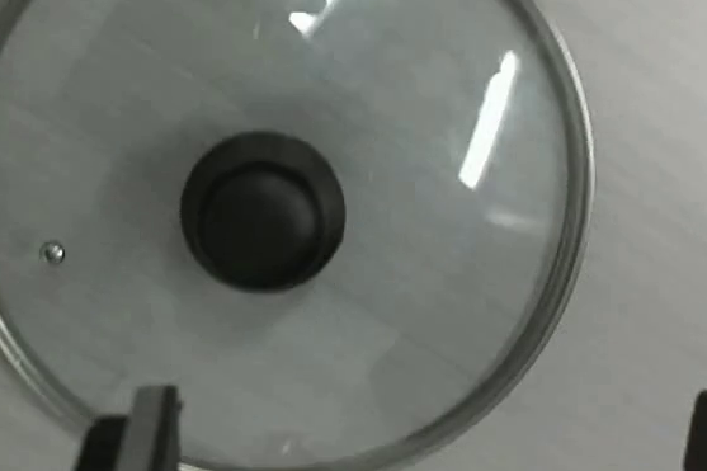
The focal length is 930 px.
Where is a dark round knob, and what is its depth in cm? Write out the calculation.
Position in the image: (260, 203)
Endpoints: (182, 212), (344, 212)
Span in the image = 344 − 182 = 162 px
Actual span ≈ 5.9 cm
Depth = focal length × actual span ÷ span in the image = 930 × 5.9 ÷ 162 = 33.9 cm
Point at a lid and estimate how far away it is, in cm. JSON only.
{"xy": [272, 150], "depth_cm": 32.3}
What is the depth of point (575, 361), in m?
0.386
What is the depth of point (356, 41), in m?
0.354
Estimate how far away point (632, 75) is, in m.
0.352
